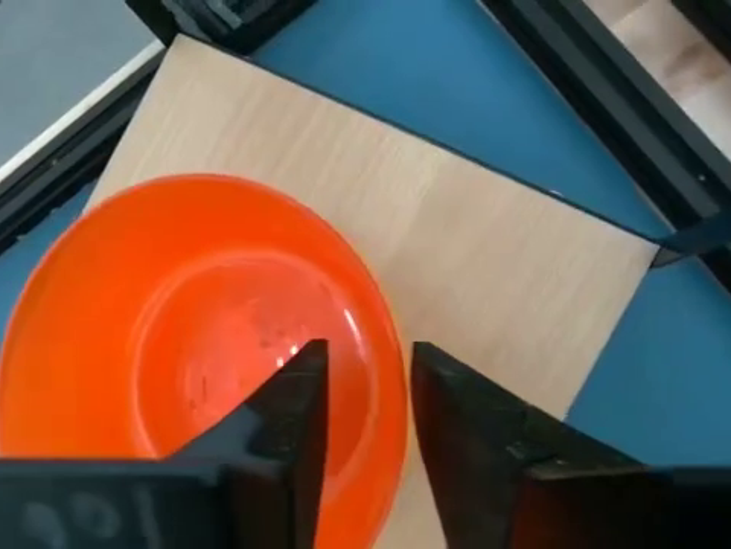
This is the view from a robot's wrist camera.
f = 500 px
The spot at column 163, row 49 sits 0.244 m from the camera.
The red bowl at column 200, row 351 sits 0.166 m from the camera.
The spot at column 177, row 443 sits 0.163 m from the camera.
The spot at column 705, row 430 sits 0.195 m from the camera.
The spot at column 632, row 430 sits 0.200 m from the camera.
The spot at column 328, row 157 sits 0.188 m from the camera.
